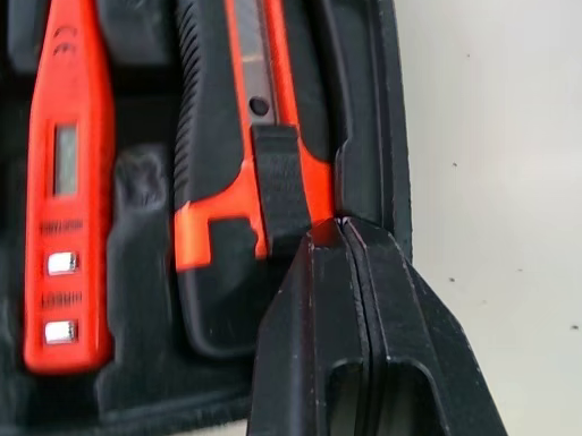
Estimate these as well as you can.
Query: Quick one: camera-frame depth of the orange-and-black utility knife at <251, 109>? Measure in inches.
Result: 4.0
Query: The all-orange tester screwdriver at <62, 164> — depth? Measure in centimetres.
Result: 9.6
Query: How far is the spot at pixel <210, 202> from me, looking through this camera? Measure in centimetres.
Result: 9.4
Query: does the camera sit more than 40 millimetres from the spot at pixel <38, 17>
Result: Yes.
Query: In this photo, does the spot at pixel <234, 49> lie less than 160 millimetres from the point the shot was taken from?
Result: Yes.
